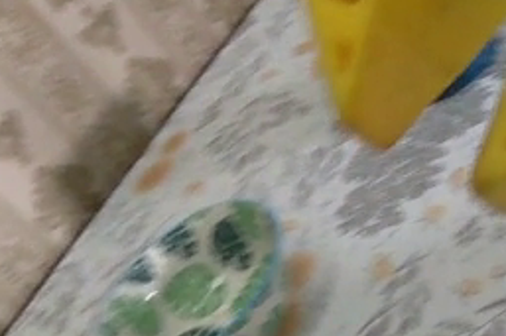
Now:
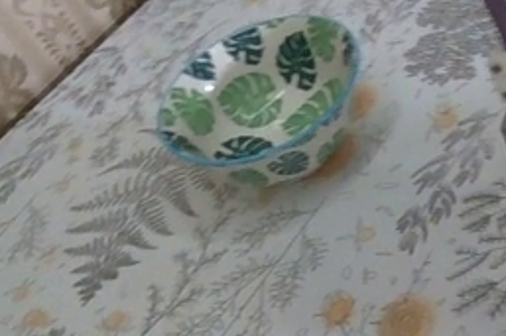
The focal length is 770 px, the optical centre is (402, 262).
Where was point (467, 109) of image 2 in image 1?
[401, 254]
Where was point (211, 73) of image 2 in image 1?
[151, 275]
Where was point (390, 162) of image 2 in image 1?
[335, 324]
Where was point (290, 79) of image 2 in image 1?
[229, 262]
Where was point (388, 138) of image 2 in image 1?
[331, 301]
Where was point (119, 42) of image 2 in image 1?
[77, 257]
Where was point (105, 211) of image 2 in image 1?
out of view
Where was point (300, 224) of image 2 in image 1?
out of view
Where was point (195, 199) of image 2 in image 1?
out of view
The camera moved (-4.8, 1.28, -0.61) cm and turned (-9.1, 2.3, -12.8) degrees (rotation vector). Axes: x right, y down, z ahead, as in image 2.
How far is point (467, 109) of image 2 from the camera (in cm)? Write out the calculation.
Match in image 1: (401, 254)
Lens distortion: small
Corrected for the turn = (401, 254) rotated by (9.1, -2.3, 12.8) degrees = (386, 128)
Disparity in x = 386 - 467 = -81 px
Pixels from centre = 386 - 402 = -16 px
Depth = (focal length · move right - pixels from centre · move ahead) / disparity = (770 · (-4.8) - (-16) · (-0.61)) / (-81) = (-3696 - 9.76) / (-81) = -3705.76 / (-81) = 45.8 cm
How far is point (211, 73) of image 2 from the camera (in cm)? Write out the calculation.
Match in image 1: (151, 275)
Lens distortion: small
Corrected for the turn = (151, 275) rotated by (9.1, -2.3, 12.8) degrees = (130, 91)
Disparity in x = 130 - 211 = -81 px
Pixels from centre = 130 - 402 = -272 px
Depth = (focal length · move right - pixels from centre · move ahead) / disparity = (770 · (-4.8) - (-272) · (-0.61)) / (-81) = (-3696 - 165.92) / (-81) = -3861.92 / (-81) = 47.7 cm
